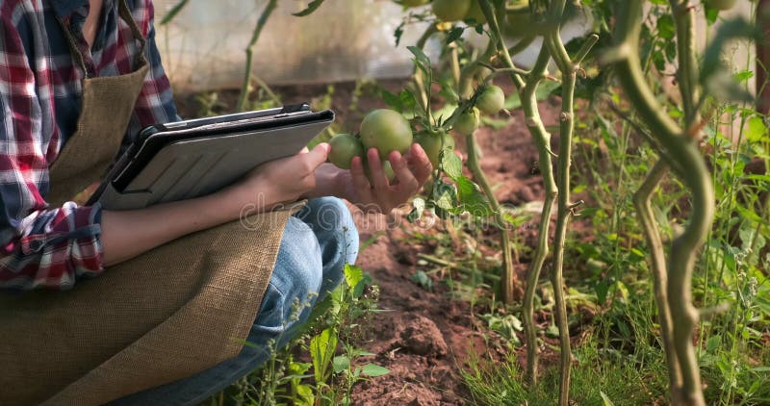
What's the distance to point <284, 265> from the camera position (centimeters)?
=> roughly 137.6 cm
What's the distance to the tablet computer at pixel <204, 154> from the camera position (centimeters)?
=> roughly 128.1 cm
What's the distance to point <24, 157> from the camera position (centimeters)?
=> roughly 126.3 cm
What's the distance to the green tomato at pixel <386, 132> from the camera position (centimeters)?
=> roughly 126.3 cm
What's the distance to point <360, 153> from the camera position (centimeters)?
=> roughly 130.8 cm
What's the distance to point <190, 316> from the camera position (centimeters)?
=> roughly 131.5 cm
